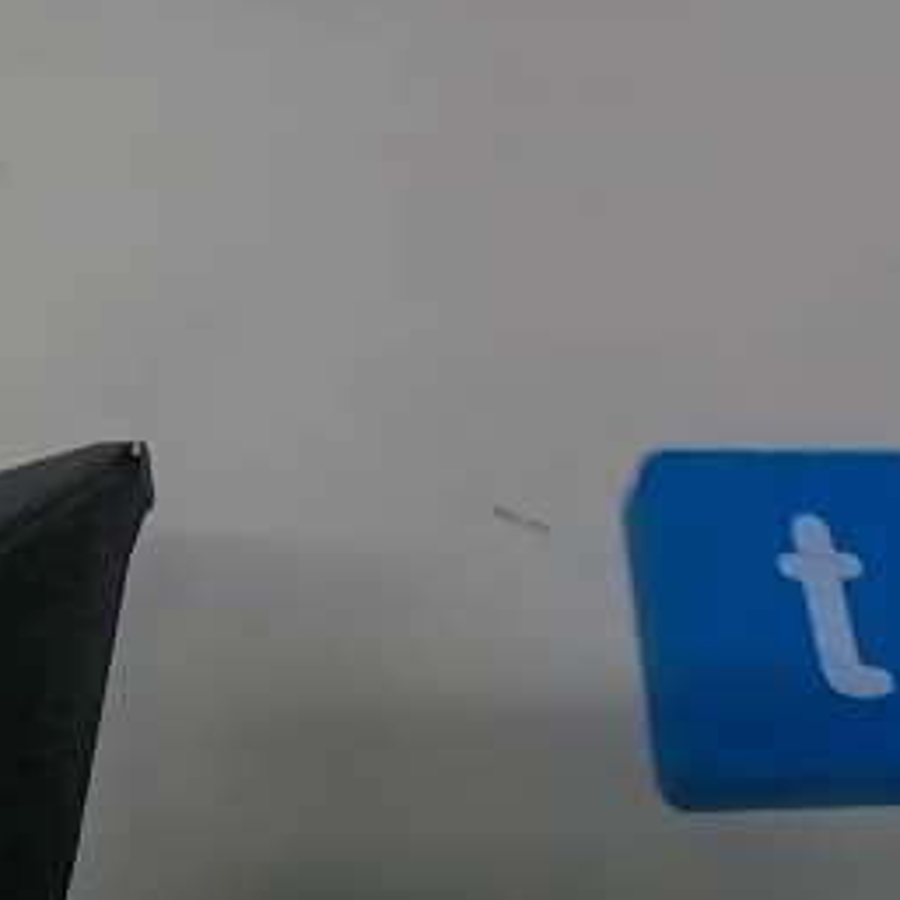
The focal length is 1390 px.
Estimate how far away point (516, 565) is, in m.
0.13
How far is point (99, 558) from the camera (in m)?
0.09
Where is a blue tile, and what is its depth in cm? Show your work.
Position in the image: (824, 646)
Endpoints: (824, 452), (834, 802)
Size in pixels = √((834 − 824)² + (802 − 452)²) = 350 px
True size ≈ 3.2 cm
Depth = focal length × true size / size in pixels = 1390 × 3.2 / 350 = 12.7 cm
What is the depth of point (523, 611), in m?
0.13
